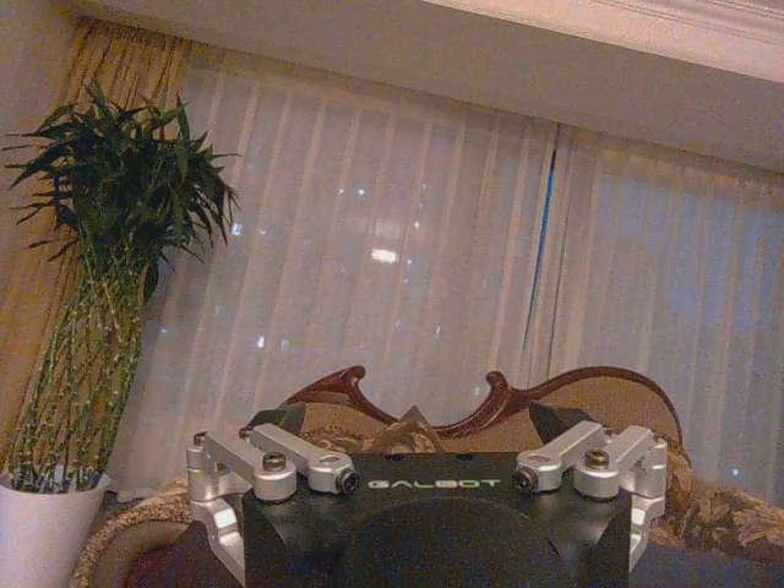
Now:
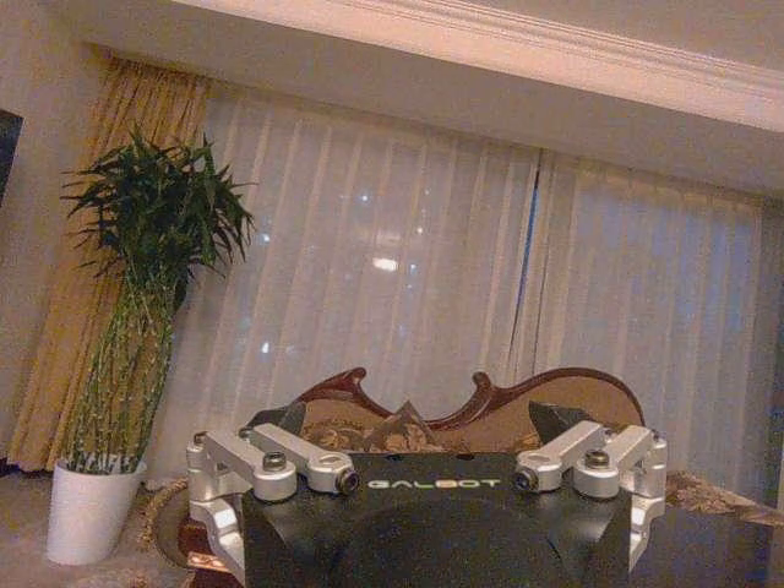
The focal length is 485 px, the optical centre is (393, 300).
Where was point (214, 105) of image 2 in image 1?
[195, 72]
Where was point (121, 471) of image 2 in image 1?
[78, 487]
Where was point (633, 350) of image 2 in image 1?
[659, 348]
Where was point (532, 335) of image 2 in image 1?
[548, 330]
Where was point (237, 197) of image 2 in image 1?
[217, 170]
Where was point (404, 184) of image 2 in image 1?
[407, 163]
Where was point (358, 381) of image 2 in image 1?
[356, 381]
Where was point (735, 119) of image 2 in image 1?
out of view
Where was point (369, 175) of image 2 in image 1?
[368, 153]
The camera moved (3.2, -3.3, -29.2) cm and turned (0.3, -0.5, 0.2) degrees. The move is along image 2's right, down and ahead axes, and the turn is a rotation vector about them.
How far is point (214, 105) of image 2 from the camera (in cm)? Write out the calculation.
In image 1: (195, 72)
Lens distortion: small
Without the rotation = (195, 72) rotated by (-0.3, 0.5, -0.2) degrees = (200, 77)
Shift in y = 77 - 105 = -28 px
Pixels from centre = 77 - 300 = -223 px
Depth = (focal length · move down - pixels from centre · move ahead) / shift = (485 · (-3.3) - (-223) · (-29.2)) / (-28) = (-1600.5 - 6511.6) / (-28) = -8112.1 / (-28) = 289.7 cm
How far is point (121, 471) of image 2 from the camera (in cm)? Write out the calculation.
In image 1: (78, 487)
Lens distortion: small
Without the rotation = (78, 487) rotated by (-0.3, 0.5, -0.2) degrees = (84, 490)
Shift in x = 84 - 121 = -37 px
Pixels from centre = 84 - 393 = -309 px
Depth = (focal length · move right - pixels from centre · move ahead) / shift = (485 · 3.2 - (-309) · (-29.2)) / (-37) = (1552 - 9022.8) / (-37) = -7470.8 / (-37) = 201.9 cm
